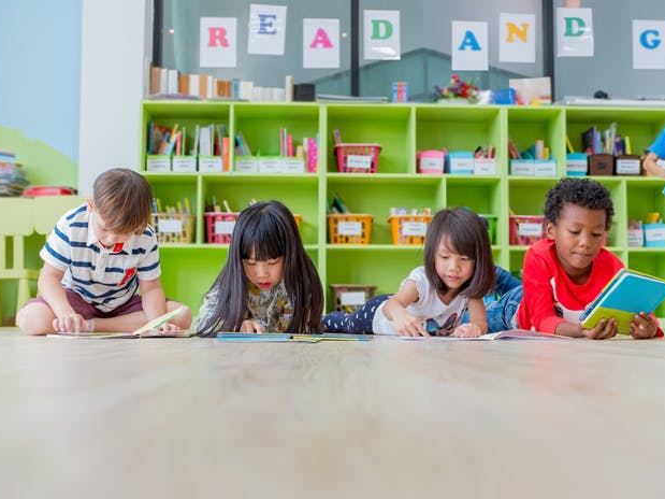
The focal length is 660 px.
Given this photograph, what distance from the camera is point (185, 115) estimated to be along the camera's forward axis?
3438 millimetres

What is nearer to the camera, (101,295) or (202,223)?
(101,295)

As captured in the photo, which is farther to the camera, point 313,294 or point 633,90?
point 633,90

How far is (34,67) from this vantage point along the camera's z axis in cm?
352

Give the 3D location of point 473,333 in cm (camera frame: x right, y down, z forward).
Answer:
(32, 19, 147)

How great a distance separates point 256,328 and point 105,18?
8.47 feet

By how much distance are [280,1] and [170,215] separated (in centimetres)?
135

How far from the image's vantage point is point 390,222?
3427 millimetres

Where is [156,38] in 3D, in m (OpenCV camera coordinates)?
(-0.96, -1.15, 3.62)

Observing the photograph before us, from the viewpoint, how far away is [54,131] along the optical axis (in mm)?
3496

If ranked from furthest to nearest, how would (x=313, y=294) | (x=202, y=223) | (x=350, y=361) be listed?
(x=202, y=223)
(x=313, y=294)
(x=350, y=361)

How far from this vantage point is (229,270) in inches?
60.6

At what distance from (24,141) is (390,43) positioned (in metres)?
2.01

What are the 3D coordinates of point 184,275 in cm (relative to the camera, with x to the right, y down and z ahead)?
(-76, 14, 342)

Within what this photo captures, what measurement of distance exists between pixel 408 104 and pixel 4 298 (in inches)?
88.0

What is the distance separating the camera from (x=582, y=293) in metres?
1.67

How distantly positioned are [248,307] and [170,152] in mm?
1838

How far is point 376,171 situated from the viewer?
11.0 ft

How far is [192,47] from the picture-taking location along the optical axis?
11.8 feet

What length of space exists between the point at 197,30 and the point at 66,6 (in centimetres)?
69

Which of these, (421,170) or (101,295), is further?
(421,170)

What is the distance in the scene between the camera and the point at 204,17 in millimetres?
3612

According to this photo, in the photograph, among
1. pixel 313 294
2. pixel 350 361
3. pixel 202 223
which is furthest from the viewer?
pixel 202 223
